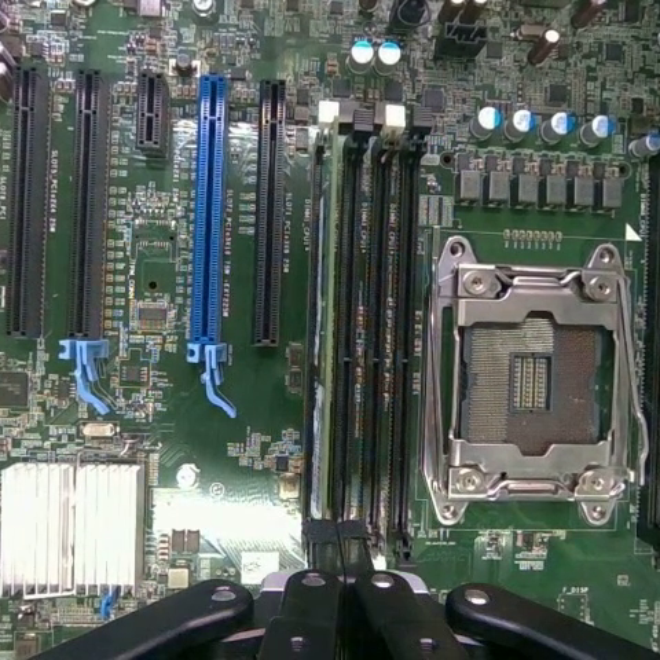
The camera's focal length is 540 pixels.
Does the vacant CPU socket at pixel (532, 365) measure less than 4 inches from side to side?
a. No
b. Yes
b. Yes

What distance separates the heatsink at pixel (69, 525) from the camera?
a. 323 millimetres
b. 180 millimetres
b. 180 millimetres

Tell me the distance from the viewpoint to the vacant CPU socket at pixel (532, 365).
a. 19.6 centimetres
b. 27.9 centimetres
a. 19.6 centimetres

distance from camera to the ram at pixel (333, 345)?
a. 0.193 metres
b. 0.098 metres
a. 0.193 metres

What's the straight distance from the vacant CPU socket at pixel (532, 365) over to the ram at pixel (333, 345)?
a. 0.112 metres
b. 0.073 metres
b. 0.073 metres

